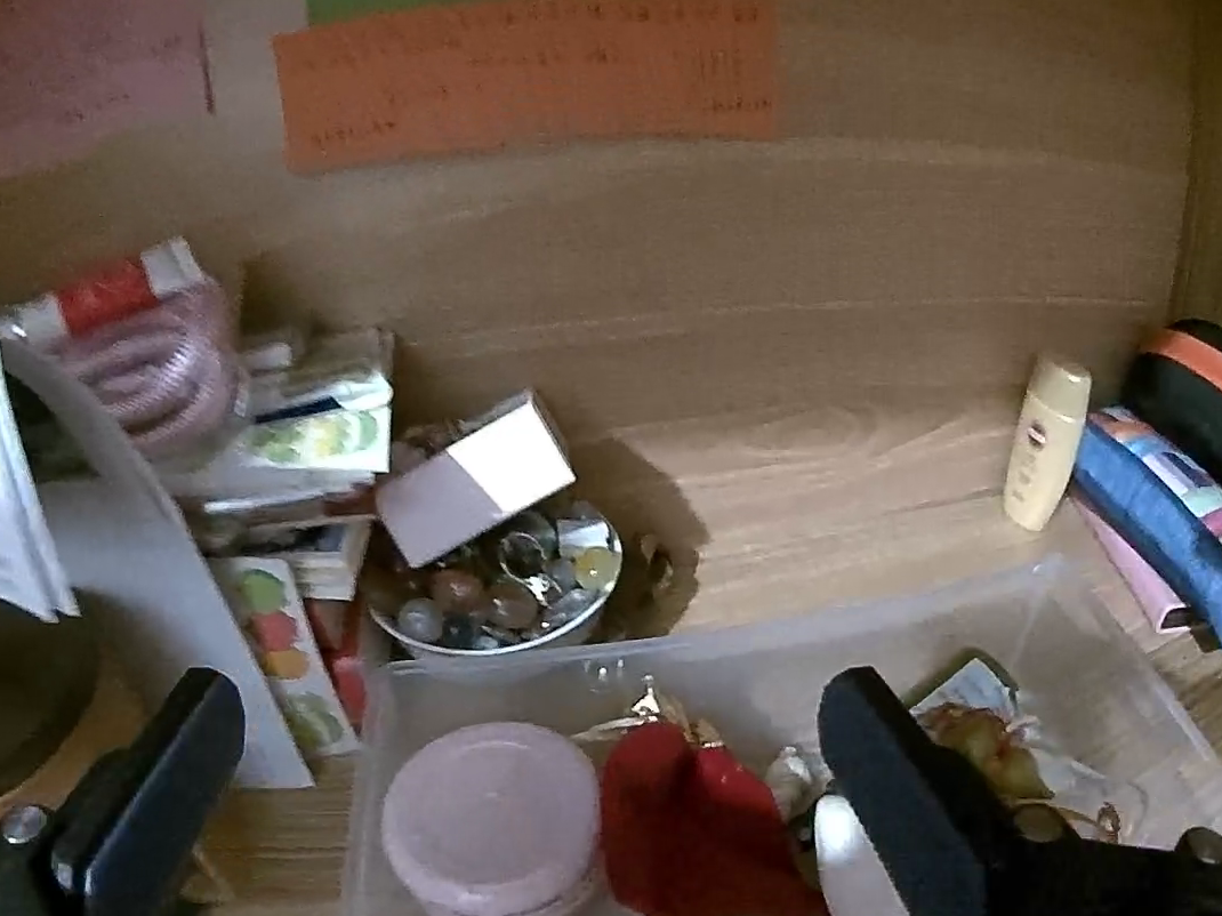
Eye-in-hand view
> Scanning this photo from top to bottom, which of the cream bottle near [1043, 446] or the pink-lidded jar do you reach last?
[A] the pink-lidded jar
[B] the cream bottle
A
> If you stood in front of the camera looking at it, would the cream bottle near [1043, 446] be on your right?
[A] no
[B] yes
A
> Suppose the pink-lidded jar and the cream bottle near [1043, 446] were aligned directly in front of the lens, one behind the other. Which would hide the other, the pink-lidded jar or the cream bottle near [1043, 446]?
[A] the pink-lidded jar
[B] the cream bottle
A
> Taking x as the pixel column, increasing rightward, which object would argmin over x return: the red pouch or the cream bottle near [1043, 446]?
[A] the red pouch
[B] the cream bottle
A
